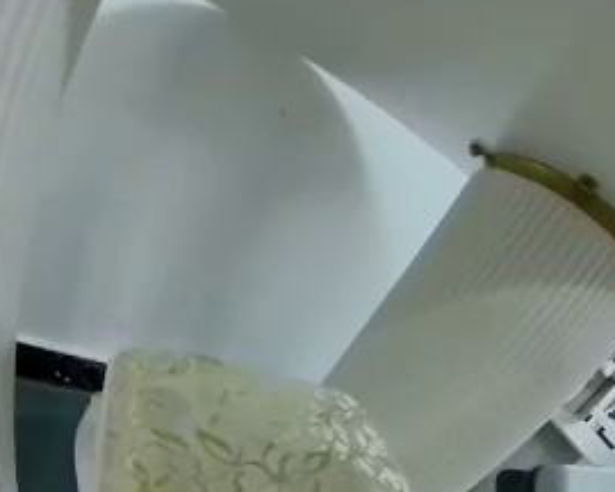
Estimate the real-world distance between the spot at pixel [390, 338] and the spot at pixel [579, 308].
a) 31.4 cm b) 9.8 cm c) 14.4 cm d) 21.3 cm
d
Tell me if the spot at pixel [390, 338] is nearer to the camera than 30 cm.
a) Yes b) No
b
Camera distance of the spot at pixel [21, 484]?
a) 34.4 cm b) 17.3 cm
a
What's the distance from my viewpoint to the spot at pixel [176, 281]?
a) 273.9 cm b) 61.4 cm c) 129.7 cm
b
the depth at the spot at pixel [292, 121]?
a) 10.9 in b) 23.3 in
b
